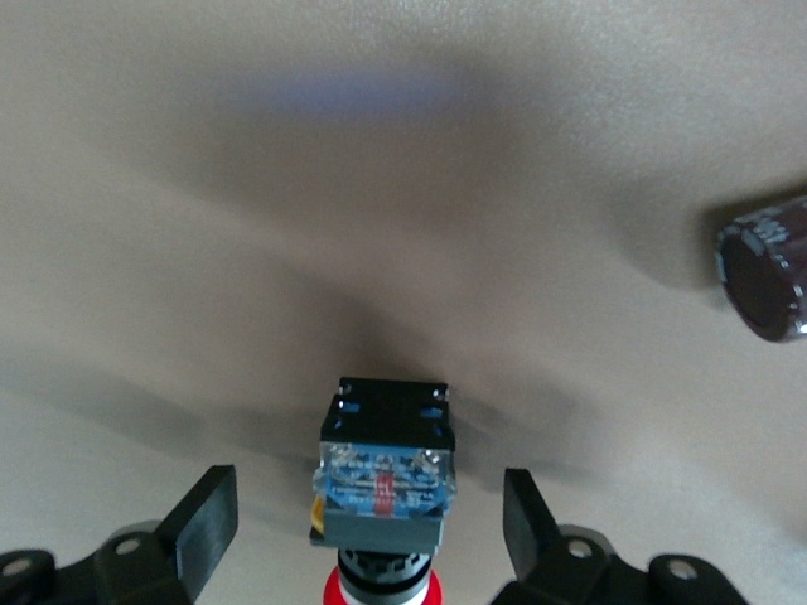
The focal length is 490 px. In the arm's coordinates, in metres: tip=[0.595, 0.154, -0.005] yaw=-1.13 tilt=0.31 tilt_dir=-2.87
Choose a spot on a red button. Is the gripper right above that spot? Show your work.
Red button: at (377, 485)
Going straight down, the gripper lands at: (374, 482)
Gap right in the image: about 0.004 m
Gap up in the image: about 0.027 m
Image right, in the arm's axes = (cos(yaw), sin(yaw)) = (cos(-1.13), sin(-1.13)) = (0.427, -0.904)
Image up, in the arm's axes = (-sin(yaw), cos(yaw)) = (0.904, 0.427)
Move = gap right * image right + gap up * image up = 0.004 * (0.427, -0.904) + 0.027 * (0.904, 0.427) = (0.026, 0.008) m
New position = tip + move = (0.595, 0.154) + (0.026, 0.008) = (0.621, 0.162) m
Distance to move = sqrt(0.026^2 + 0.008^2) = 0.027 m
Lined up (within 0.02 m)? 0.027 >= 0.02, so no
